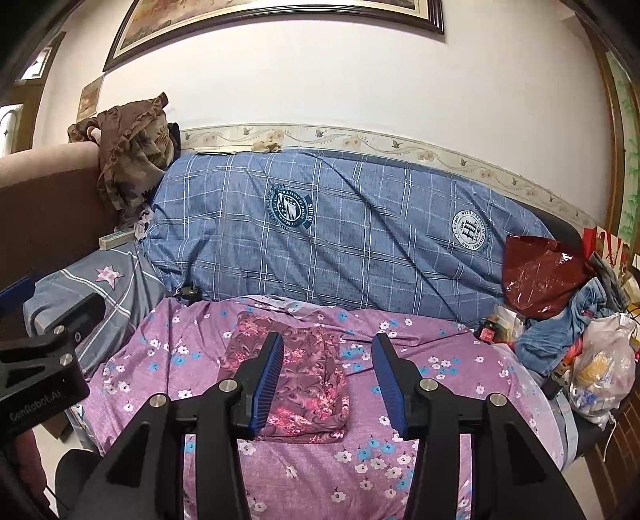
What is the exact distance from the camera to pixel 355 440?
319 mm

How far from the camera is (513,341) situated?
52.5 cm

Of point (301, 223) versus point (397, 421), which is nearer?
point (397, 421)

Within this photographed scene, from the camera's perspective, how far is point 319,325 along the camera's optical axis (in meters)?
0.586

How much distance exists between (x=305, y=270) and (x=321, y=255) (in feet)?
0.192

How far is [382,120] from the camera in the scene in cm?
78.7

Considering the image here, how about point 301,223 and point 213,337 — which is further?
point 301,223

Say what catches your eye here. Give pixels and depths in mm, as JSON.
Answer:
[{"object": "folded garment", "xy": [291, 371], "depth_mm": 397}, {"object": "wall", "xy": [321, 79], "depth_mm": 736}, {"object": "sheet", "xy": [380, 477], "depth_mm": 260}, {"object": "quilt", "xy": [359, 239], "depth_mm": 646}]

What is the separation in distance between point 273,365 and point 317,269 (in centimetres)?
55.5

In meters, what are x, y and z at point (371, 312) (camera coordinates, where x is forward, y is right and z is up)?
(0.620, 0.119, -0.100)

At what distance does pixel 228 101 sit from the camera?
2.538 ft

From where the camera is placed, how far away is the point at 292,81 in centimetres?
74.3

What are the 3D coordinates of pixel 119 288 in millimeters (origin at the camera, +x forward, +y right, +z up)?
(482, -546, -38)

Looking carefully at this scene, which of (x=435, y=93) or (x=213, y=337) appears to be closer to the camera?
(x=213, y=337)

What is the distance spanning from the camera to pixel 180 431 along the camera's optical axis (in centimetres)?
6.1

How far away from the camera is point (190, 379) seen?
0.379m

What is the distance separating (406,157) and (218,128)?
0.766 meters
